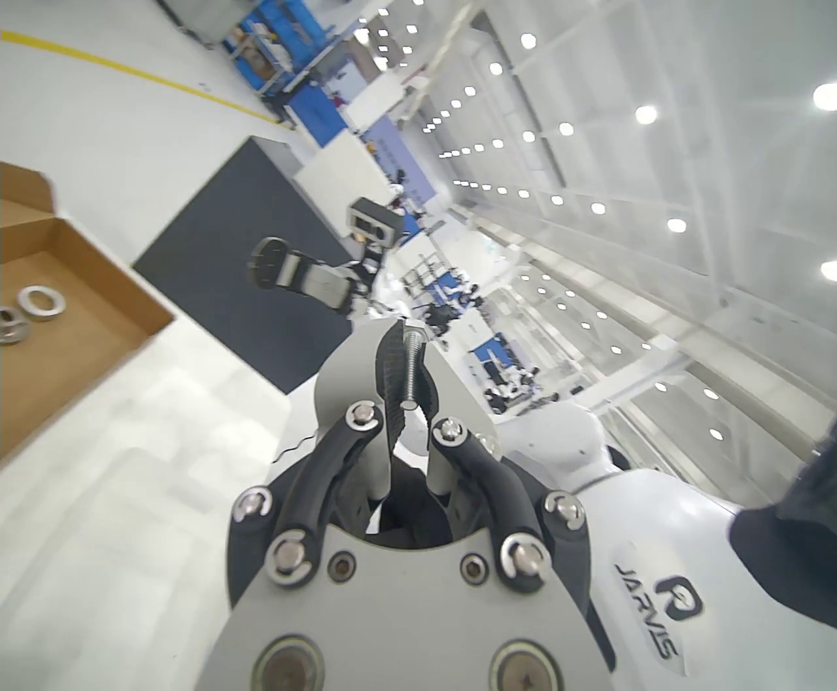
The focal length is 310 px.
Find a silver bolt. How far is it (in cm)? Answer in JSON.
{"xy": [414, 339], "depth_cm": 13.1}
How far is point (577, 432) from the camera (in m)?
0.449
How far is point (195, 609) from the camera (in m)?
0.360
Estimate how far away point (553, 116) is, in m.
4.948
